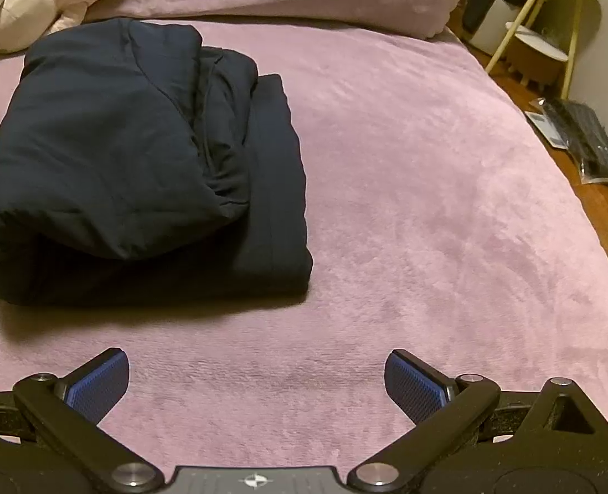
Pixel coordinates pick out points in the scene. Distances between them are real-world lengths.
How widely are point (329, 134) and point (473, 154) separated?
190 mm

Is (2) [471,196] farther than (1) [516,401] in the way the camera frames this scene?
Yes

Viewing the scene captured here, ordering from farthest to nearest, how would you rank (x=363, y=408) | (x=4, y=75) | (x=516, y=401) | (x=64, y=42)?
(x=4, y=75) → (x=64, y=42) → (x=363, y=408) → (x=516, y=401)

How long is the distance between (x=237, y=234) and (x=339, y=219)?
124mm

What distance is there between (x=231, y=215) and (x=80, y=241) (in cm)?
9.9

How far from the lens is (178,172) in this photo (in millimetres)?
257

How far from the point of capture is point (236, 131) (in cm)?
31.7

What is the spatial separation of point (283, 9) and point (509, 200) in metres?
0.514

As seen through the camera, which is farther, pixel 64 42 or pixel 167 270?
pixel 64 42

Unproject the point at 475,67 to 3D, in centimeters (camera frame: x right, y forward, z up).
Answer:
(33.9, 69.9, 34.2)

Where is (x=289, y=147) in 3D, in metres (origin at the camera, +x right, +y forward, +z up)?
(-0.011, 0.353, 0.087)

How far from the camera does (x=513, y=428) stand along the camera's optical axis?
84mm

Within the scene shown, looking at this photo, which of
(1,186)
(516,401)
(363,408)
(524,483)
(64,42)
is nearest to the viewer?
(524,483)

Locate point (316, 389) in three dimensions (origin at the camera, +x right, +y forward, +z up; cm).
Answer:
(1.0, 27.5, -9.8)

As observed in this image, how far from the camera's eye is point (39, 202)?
0.704 feet

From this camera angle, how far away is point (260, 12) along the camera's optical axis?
665 mm

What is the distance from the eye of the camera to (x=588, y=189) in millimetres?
1442

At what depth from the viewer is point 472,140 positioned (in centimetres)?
51.0

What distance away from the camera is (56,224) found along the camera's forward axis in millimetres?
221

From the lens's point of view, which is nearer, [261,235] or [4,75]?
[261,235]

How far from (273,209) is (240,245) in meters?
0.038

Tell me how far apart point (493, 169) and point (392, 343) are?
0.293m

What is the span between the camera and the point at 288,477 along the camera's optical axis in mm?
57
